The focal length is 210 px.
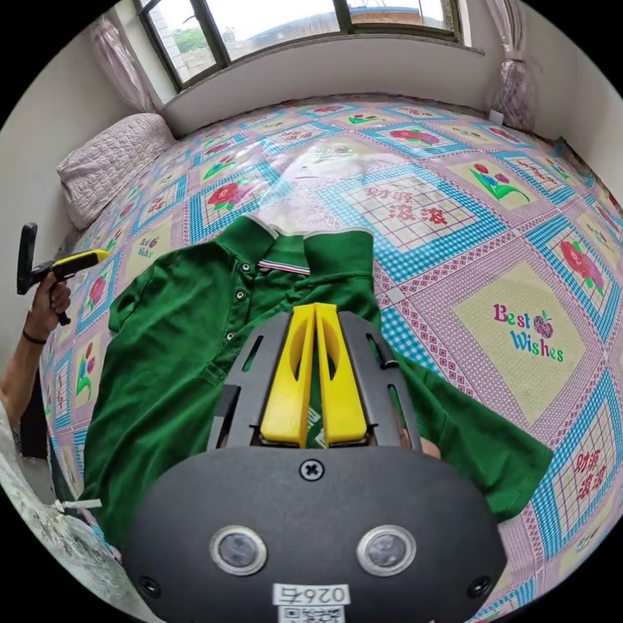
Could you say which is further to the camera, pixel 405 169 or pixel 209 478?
pixel 405 169

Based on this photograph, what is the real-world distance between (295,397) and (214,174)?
0.695 meters

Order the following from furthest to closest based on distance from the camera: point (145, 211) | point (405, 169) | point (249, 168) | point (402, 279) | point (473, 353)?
point (145, 211) → point (249, 168) → point (405, 169) → point (402, 279) → point (473, 353)

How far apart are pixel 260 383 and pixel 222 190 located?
21.10 inches

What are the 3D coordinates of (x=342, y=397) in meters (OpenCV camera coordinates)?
(0.011, 0.031, 0.070)

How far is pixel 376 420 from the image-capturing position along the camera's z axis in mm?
61

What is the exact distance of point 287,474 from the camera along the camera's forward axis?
0.141 feet

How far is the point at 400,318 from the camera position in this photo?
215mm

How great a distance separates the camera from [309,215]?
31.9 cm

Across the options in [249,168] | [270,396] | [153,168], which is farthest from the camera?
[153,168]

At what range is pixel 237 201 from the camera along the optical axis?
39.5 cm

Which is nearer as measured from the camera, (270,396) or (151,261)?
(270,396)

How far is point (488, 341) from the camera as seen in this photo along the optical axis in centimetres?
17.8

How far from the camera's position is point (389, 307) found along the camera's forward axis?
0.732ft

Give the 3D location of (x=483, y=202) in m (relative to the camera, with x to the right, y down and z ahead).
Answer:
(0.306, -0.194, 0.262)

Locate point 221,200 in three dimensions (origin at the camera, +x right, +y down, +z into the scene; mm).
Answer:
(-210, -255, 416)

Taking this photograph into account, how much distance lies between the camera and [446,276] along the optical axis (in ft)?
0.735

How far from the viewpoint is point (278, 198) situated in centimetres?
36.1

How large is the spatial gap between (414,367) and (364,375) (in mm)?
134

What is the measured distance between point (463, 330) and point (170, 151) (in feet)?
6.349

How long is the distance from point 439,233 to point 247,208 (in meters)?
0.346

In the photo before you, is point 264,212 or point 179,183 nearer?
point 264,212

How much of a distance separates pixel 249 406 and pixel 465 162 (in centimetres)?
59.6
